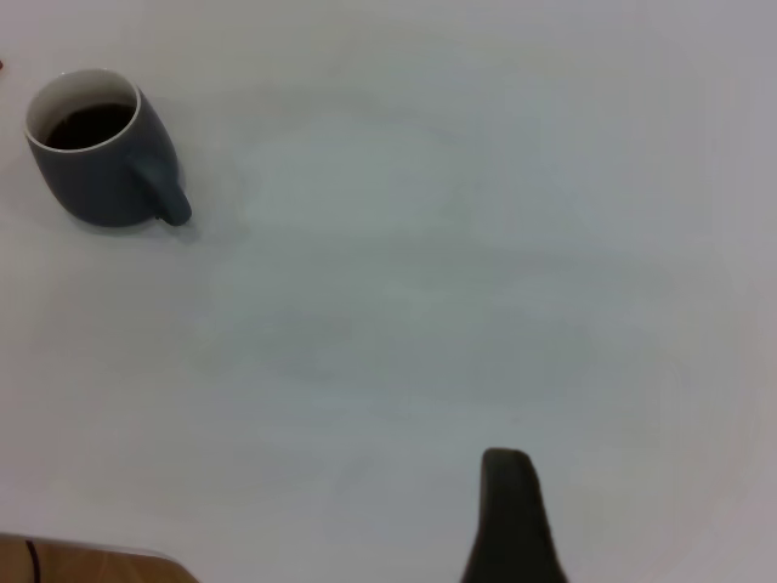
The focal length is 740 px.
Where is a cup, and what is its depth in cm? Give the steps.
Pixel: (103, 152)
Edge pixels: (65, 75), (139, 222)
Size in pixels = sqrt((139 - 65)^2 + (222 - 75)^2) = 165 px
True size ≈ 12.0 cm
Depth = focal length * true size / size in pixels = 740 * 12.0 / 165 = 53.8 cm
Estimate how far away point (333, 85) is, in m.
0.663
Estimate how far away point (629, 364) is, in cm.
53.4
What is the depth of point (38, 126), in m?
0.547
